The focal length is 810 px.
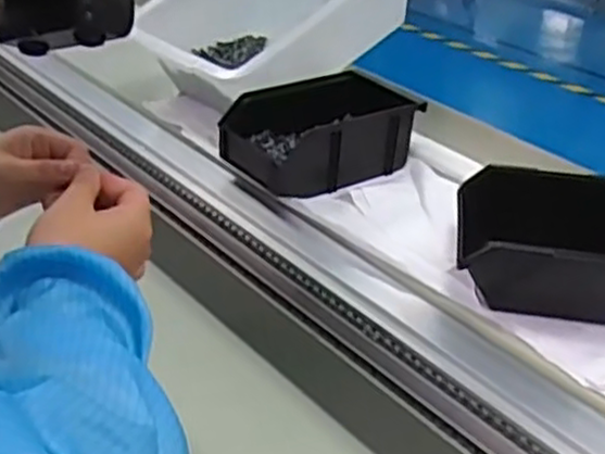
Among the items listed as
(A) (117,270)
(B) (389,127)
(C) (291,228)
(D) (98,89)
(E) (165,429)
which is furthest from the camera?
(D) (98,89)

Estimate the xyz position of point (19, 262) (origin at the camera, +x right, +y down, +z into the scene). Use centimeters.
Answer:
(-16.5, 2.1, 47.3)

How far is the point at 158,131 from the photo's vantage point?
0.803 meters

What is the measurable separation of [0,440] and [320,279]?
32.3 cm

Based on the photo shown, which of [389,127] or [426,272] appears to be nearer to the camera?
[426,272]

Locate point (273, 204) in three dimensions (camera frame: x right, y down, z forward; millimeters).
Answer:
(-25, -19, 687)

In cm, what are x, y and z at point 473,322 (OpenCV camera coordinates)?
(11.8, 6.6, 55.4)

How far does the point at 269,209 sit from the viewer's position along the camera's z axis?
0.681m

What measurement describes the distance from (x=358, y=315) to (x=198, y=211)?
20.5 cm

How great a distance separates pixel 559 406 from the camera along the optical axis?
0.489 metres

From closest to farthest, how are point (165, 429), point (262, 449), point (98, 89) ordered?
point (165, 429), point (262, 449), point (98, 89)

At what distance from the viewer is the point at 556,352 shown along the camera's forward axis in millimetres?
523

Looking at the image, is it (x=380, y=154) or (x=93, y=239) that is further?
(x=380, y=154)

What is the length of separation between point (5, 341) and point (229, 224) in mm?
264

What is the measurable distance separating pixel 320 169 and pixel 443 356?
216mm

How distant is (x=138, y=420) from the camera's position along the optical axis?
1.256 ft

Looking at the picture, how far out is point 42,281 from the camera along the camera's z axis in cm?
47.0

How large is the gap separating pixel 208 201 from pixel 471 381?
0.952 ft

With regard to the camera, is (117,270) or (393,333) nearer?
(117,270)

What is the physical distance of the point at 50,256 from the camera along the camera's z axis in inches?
18.38

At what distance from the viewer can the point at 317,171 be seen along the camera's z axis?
0.680 m

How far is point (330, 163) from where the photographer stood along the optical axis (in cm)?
68.4

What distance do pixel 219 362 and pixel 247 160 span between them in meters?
0.174
